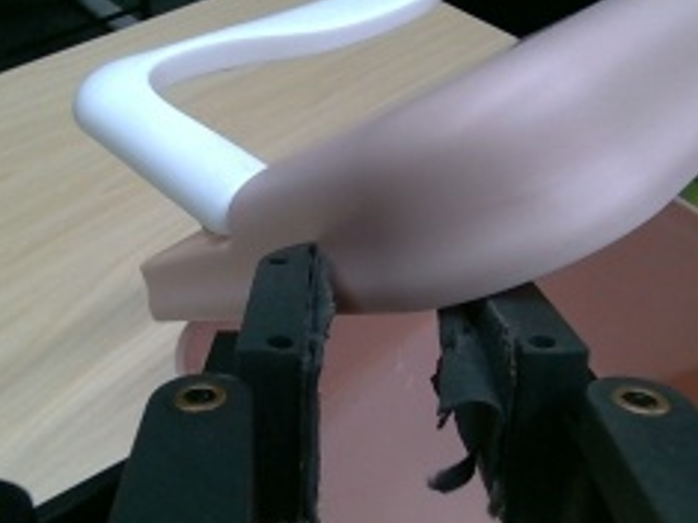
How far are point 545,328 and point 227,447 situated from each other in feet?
0.14

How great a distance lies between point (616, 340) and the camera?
0.33 m

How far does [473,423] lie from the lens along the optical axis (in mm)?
83

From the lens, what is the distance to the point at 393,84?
55.2cm

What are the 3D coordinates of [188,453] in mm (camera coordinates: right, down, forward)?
(-15, 18, 59)

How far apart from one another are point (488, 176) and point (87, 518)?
0.06m

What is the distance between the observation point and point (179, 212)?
0.42m

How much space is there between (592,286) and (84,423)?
0.26 metres

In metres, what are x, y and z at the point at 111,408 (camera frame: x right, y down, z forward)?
(-0.120, 0.074, 0.322)

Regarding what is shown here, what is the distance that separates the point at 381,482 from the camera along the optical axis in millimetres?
313

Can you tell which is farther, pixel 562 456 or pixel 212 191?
pixel 212 191

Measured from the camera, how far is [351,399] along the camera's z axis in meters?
0.34

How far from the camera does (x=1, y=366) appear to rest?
12.96 inches

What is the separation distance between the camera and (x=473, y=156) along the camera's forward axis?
3.31 inches

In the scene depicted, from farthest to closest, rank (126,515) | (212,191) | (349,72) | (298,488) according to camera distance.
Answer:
(349,72), (212,191), (298,488), (126,515)

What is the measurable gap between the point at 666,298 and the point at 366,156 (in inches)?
10.22

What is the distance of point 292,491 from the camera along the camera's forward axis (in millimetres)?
77

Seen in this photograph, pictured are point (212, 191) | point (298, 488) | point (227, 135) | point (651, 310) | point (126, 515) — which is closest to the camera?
point (126, 515)

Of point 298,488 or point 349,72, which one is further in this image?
point 349,72

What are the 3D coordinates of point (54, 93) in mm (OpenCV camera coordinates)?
(-228, -130, 493)

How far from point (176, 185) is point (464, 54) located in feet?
1.67

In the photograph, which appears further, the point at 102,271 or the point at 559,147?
the point at 102,271
